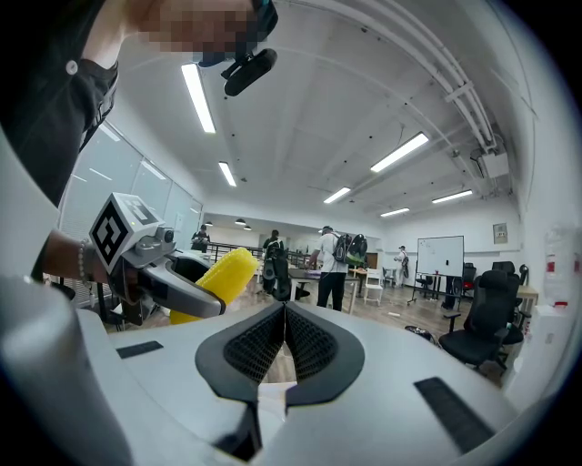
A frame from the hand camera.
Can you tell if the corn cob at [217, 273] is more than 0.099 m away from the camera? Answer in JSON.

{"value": true}

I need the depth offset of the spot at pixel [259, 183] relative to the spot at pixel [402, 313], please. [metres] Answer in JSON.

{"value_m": 2.72}

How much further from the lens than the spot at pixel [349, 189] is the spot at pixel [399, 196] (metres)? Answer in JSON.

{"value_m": 0.65}

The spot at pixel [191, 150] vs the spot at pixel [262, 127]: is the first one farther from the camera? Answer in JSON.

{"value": true}

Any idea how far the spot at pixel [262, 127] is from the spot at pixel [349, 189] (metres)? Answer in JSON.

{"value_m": 2.49}

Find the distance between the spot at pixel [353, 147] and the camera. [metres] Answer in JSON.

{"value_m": 2.66}

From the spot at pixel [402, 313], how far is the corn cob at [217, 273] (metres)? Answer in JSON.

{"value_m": 3.59}

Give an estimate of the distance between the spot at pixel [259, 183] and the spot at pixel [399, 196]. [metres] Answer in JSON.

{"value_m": 4.96}

